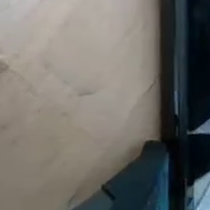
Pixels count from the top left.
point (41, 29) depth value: 90 mm
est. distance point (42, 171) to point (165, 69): 42 mm
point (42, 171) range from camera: 93 mm
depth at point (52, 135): 94 mm
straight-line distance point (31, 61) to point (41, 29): 8 mm
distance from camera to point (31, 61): 90 mm
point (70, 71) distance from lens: 94 mm
